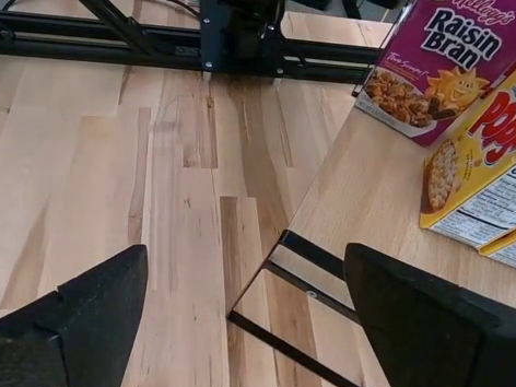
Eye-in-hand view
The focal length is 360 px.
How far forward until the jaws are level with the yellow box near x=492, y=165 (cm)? 10.2 cm in the pointing direction.
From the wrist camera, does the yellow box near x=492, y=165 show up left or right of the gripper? Going by the photo, right.
